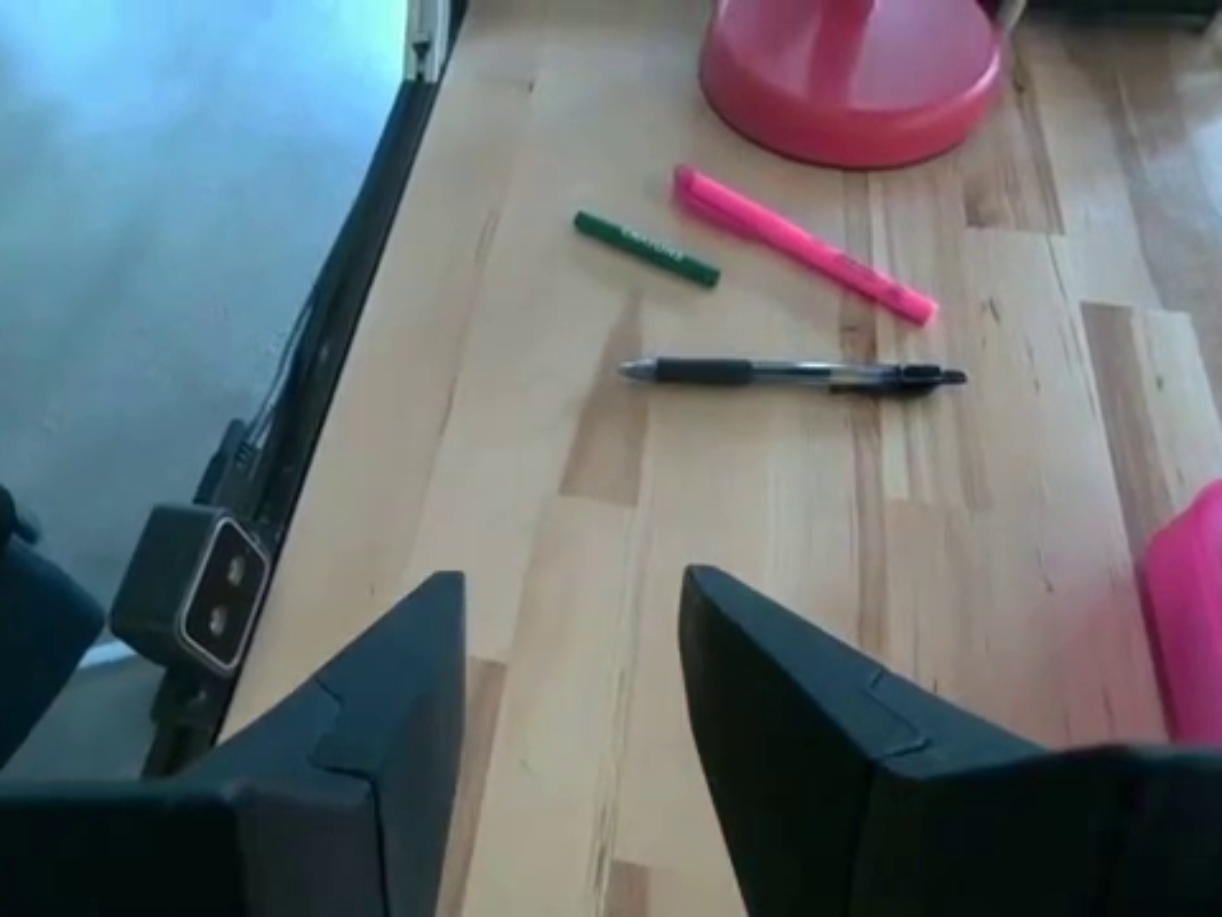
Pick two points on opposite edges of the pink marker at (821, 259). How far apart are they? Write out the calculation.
True size ≈ 13.2 cm
Endpoints: (672, 180), (931, 318)
Size in pixels = √((931 − 672)² + (318 − 180)²) = 293 px
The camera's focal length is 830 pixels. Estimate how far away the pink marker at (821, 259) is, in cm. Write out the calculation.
Distance = focal length × true size / size in pixels = 830 × 13.2 / 293 = 37.4 cm
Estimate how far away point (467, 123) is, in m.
0.431
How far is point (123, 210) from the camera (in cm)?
149.9
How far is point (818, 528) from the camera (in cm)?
31.1
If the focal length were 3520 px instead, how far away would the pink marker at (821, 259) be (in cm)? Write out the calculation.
Distance = focal length × true size / size in pixels = 3520 × 13.2 / 293 = 158.6 cm
